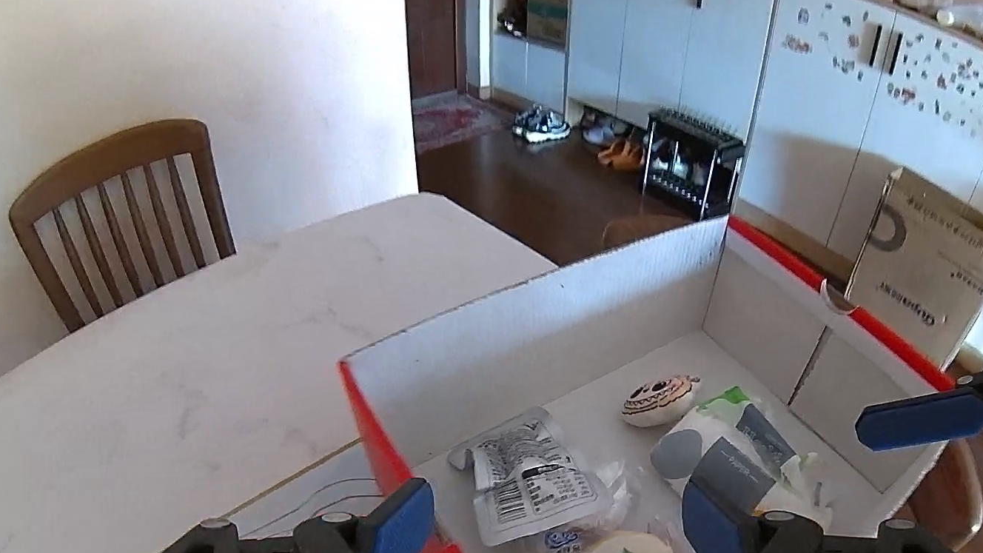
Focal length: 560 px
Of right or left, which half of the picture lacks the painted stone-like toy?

Left

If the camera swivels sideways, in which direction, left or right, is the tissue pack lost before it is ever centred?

Left

